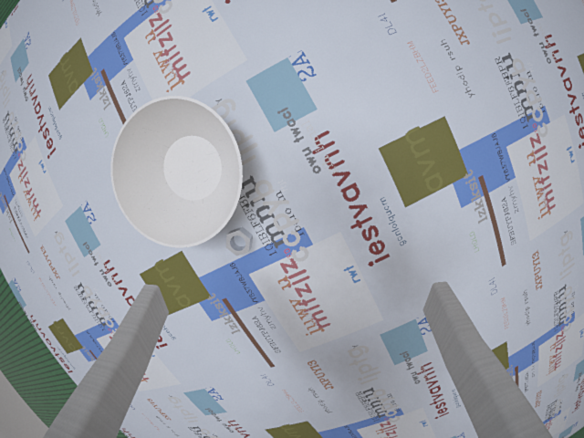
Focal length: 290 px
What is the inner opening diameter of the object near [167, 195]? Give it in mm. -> Roughly 86 mm.
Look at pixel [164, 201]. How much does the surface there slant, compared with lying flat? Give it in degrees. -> Roughly 53°.
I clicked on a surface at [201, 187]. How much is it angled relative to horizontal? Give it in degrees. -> Roughly 0°.
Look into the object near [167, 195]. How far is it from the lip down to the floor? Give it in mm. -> Roughly 31 mm.
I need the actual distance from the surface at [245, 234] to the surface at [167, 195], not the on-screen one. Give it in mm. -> Roughly 61 mm.
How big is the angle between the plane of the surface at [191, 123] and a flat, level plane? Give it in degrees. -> Roughly 53°.
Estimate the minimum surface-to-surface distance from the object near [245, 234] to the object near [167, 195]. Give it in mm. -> Roughly 18 mm.
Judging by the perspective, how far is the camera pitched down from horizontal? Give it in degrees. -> Roughly 74°.
